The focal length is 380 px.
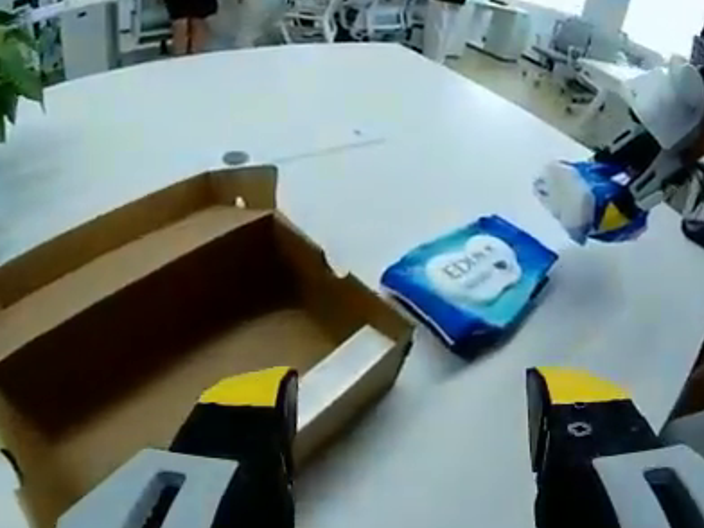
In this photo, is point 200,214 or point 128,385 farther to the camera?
point 200,214

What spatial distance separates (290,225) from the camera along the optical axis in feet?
0.980

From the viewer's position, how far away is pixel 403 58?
98.9 cm

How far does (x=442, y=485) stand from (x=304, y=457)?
103 millimetres

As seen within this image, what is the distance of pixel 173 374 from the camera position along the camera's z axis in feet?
0.943

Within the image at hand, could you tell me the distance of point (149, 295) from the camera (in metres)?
0.260

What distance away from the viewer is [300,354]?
1.041 feet

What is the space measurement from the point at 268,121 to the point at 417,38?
3538 millimetres

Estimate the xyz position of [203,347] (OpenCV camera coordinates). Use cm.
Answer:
(-13.1, 7.5, 31.0)

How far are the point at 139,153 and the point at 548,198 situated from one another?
1.880 feet

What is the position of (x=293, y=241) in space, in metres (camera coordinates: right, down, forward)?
(-0.047, -0.017, 0.301)

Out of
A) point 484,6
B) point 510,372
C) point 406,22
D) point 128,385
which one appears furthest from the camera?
point 484,6

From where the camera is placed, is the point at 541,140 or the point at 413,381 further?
the point at 541,140

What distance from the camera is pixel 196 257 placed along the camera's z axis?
0.907 ft

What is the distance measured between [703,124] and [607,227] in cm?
14.6

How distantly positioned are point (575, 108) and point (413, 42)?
1.813 metres

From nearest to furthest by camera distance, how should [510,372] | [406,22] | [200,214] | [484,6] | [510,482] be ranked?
1. [510,482]
2. [510,372]
3. [200,214]
4. [406,22]
5. [484,6]

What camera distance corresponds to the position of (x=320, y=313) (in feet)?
1.075

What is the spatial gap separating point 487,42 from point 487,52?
15.0 cm

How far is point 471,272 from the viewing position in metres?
0.358

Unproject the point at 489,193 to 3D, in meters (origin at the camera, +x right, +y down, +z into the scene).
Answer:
(0.199, -0.101, 0.519)

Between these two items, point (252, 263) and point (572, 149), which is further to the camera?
point (572, 149)

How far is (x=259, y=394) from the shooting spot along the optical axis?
3.81 inches
